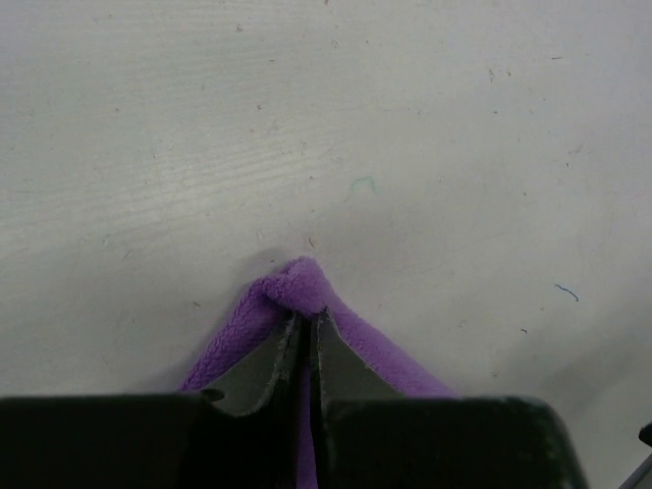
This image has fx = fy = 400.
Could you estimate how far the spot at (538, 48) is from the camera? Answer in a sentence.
The z-distance from the camera to the spot at (538, 48) is 0.236 m.
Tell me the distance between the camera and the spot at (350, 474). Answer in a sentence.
From the viewpoint of this photo, the spot at (350, 474) is 0.030 m away.
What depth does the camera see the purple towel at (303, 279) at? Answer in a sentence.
Along the camera's viewing axis, the purple towel at (303, 279) is 0.152 m out.
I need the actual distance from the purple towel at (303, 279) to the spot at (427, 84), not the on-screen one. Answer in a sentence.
Measured point to point, the purple towel at (303, 279) and the spot at (427, 84) are 0.118 m apart.
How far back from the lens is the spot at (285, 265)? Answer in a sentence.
From the lens, the spot at (285, 265) is about 0.156 m away.
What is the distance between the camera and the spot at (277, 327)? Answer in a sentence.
Seen from the camera, the spot at (277, 327) lies at a depth of 0.121 m.
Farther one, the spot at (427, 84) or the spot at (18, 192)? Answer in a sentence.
Comparing the spot at (427, 84) with the spot at (18, 192), the object at greater depth is the spot at (427, 84).
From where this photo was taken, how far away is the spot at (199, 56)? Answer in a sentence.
The camera is separated from the spot at (199, 56) by 0.146 m.
